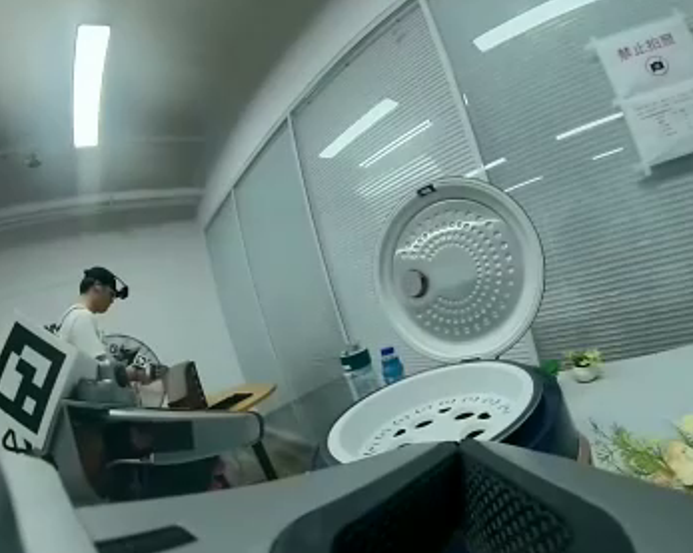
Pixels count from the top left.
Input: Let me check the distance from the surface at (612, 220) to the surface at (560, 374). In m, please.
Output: ~0.53 metres
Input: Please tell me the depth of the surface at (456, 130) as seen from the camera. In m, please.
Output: ~1.07 metres
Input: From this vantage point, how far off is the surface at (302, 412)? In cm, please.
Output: ~253 centimetres
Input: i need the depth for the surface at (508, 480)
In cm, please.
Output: ~7 centimetres
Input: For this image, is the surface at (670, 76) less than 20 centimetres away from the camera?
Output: no
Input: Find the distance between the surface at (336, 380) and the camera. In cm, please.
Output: ~200 centimetres
